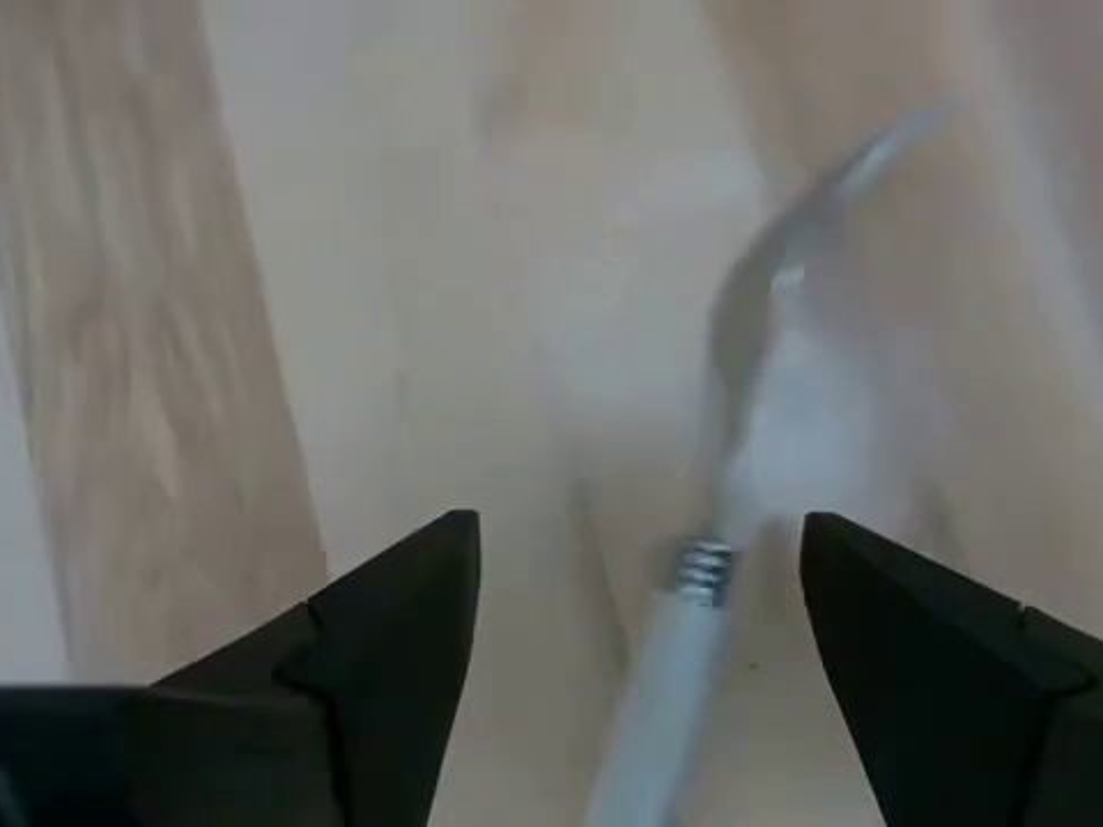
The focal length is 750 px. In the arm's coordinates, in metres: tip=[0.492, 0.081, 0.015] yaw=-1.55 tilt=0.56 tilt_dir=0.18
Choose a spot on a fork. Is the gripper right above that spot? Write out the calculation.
Fork: pixel (736, 481)
Spot straight below the gripper: (647, 546)
Gap right in the image ≈ 0.015 m
Gap up in the image ≈ 0.011 m
Image right, in the arm's axes = (cos(yaw), sin(yaw)) = (cos(-1.55), sin(-1.55)) = (0.021, -1.000)
Image up, in the arm's axes = (-sin(yaw), cos(yaw)) = (1.000, 0.021)
Move = gap right · image right + gap up · image up = 0.015 · (0.021, -1.000) + 0.011 · (1.000, 0.021) = (0.011, -0.015) m
Goal = tip + move = (0.492, 0.081) + (0.011, -0.015) = (0.503, 0.066) m
Distance to move = √(0.011² + (-0.015)²) = 0.019 m
Lined up (within 0.02 m)? 0.019 < 0.02, so yes
